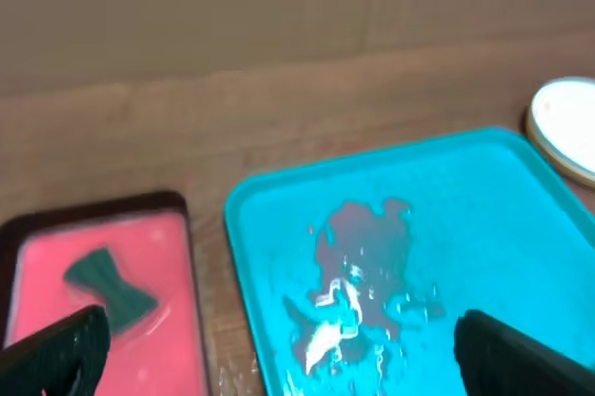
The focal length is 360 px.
Query: State the lateral offset of the teal tray near (502, 242) with respect to the gripper tips. [cm]
Result: right: 25
Query: State the lateral offset of the small red tray near (40, 264) with respect to the gripper tips. [cm]
Result: left: 25
Query: If we only count the gripper's forward direction, how far is the teal tray near (502, 242) from the fingertips? [cm] Digits only.
Result: 27
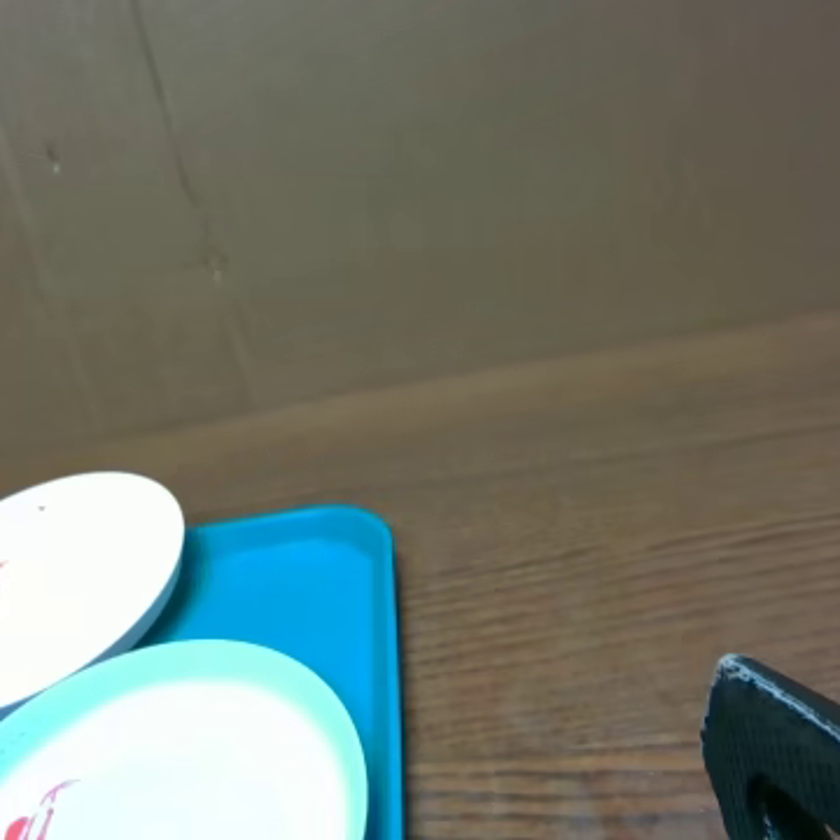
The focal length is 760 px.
Query: State the lateral offset of the white plate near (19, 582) with respect to the gripper tips. [cm]
Result: left: 19
Query: If we only count the gripper's forward direction, how far is the white plate from the fingertips? [cm] Digits only.
Result: 30
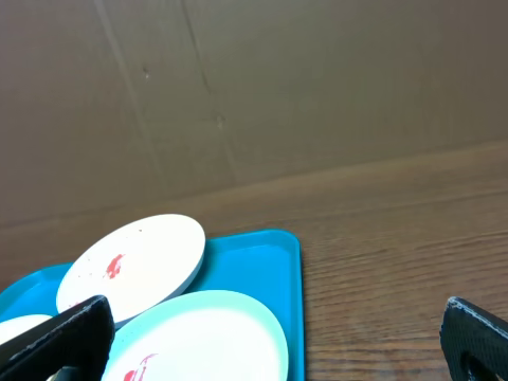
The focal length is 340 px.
Query: State the lateral offset of the white plate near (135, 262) with respect to the gripper tips. [cm]
Result: left: 19
Query: If we only count the gripper's forward direction, how far is the white plate from the fingertips? [cm] Digits only.
Result: 30
